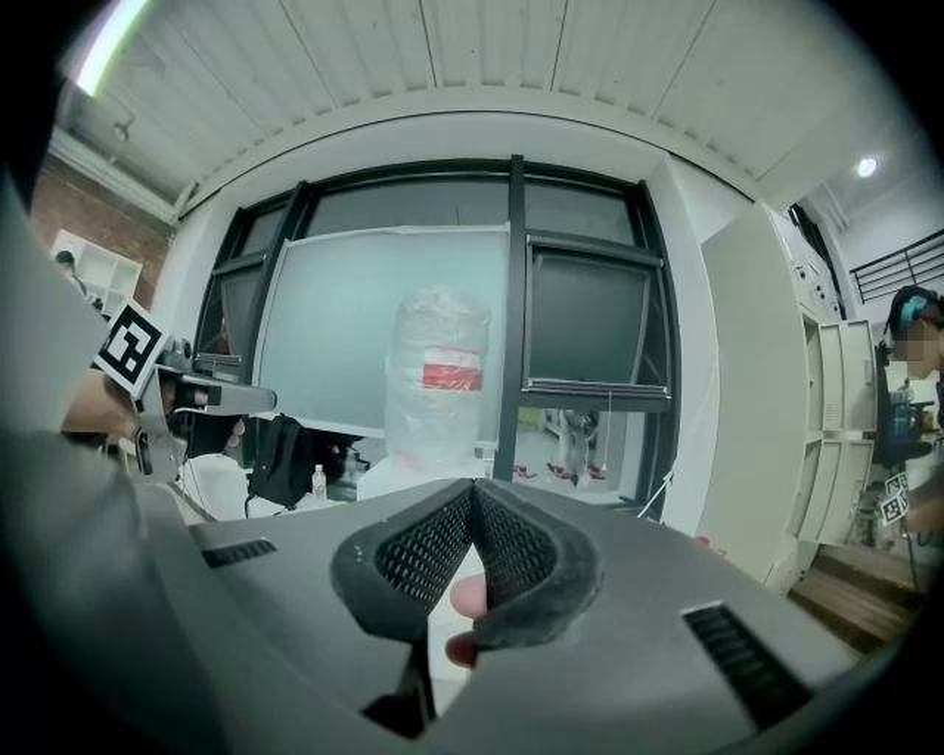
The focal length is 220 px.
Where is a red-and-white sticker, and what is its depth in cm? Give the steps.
Pixel: (447, 367)
Opposite edges: (423, 366), (482, 371)
Size in the image = √((482 − 423)² + (371 − 366)²) = 59 px
Real size ≈ 14.5 cm
Distance from the camera = focal length × real size ÷ size in the image = 220 × 14.5 ÷ 59 = 54.1 cm
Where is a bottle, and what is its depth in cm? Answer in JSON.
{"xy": [319, 484], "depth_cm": 97.0}
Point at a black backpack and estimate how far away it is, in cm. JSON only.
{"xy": [283, 471], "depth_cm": 91.2}
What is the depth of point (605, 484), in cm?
119.4
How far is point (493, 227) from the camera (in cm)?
118.8
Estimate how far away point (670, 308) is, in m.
0.995
